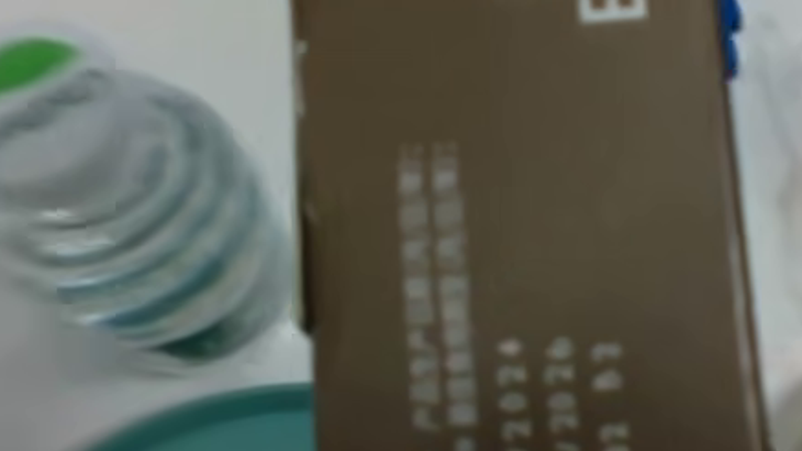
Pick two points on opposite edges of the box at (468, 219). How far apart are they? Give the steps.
Real size: about 3.1 cm
Edge pixels: (303, 232), (736, 200)
Size in the image = sqrt((736 - 303)^2 + (232 - 200)^2) = 434 px
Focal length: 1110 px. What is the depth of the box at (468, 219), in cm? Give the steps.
Depth = focal length * real size / size in the image = 1110 * 3.1 / 434 = 7.9 cm
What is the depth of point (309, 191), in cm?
8.0
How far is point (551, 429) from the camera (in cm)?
7.8
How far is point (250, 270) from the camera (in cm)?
30.9
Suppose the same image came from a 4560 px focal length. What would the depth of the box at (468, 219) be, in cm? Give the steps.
Depth = focal length * real size / size in the image = 4560 * 3.1 / 434 = 32.6 cm
